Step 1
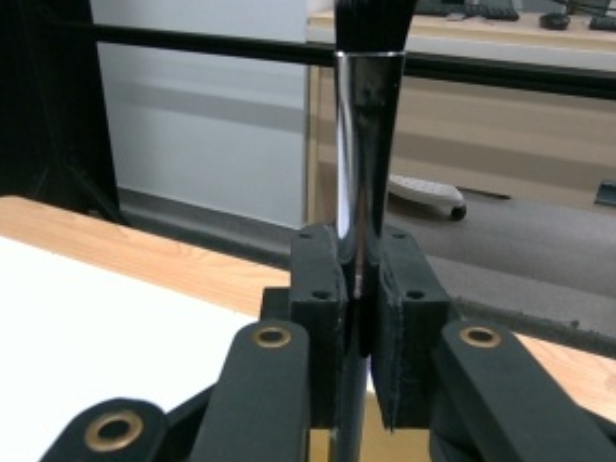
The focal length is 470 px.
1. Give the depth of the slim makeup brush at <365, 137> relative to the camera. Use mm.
77 millimeters.
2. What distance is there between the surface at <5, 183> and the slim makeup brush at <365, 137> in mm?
1633 millimeters.
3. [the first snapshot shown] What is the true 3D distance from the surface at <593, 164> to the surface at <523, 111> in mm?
214 millimeters.
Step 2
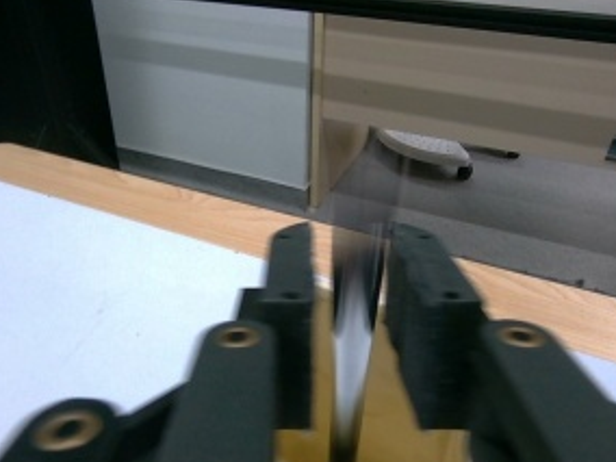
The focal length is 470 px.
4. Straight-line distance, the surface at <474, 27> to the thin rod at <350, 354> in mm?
909 millimeters.
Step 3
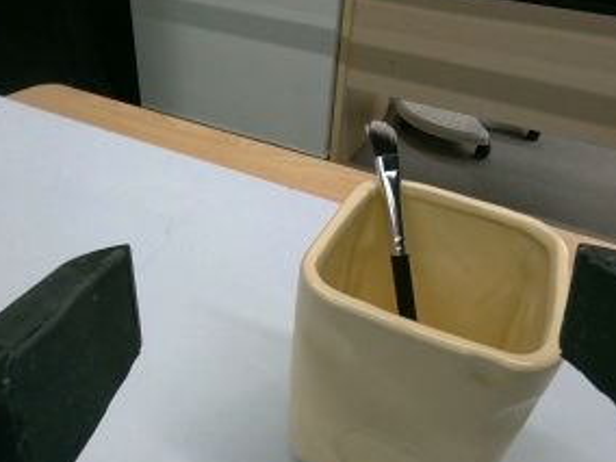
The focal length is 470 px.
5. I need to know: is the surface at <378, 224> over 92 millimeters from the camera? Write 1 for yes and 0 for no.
1
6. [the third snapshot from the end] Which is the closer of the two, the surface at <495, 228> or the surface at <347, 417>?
The surface at <347, 417>.
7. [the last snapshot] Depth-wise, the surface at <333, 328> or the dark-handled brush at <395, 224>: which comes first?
The surface at <333, 328>.
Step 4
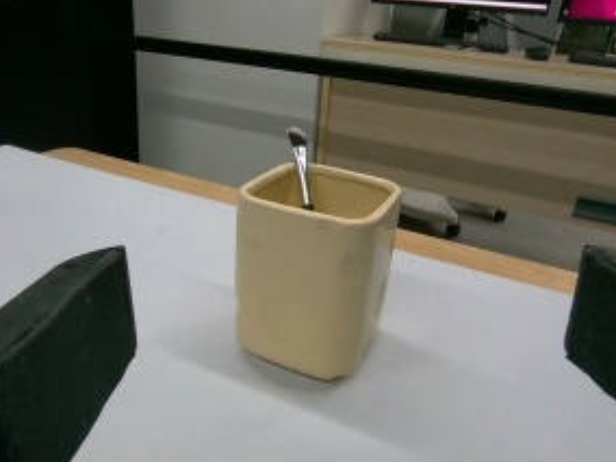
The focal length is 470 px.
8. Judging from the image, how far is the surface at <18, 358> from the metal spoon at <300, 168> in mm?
261 millimeters.
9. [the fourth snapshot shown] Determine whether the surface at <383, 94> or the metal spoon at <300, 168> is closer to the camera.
The metal spoon at <300, 168>.
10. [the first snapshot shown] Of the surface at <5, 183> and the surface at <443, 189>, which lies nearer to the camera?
The surface at <5, 183>.
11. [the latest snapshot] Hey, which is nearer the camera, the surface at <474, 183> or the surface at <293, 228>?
The surface at <293, 228>.
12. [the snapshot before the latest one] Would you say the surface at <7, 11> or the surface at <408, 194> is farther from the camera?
The surface at <7, 11>.
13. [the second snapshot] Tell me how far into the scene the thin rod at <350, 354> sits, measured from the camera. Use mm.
98 millimeters.
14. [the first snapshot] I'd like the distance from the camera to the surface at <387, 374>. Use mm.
82 millimeters.
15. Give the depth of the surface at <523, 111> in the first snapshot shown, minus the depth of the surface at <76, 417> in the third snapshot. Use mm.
1117 millimeters.
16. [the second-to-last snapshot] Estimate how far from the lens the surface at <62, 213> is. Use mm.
346 millimeters.
